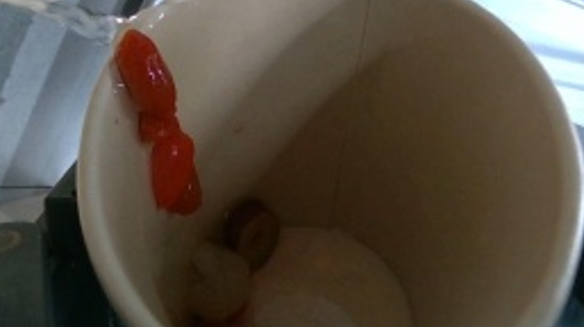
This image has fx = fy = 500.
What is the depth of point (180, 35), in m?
0.092
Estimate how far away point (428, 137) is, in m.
0.109
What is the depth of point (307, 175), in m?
0.147
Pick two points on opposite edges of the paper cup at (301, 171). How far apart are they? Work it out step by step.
Physical span: about 7.1 cm
Opposite edges: (78, 171), (582, 171)
Span in the image = 582 - 78 = 504 px
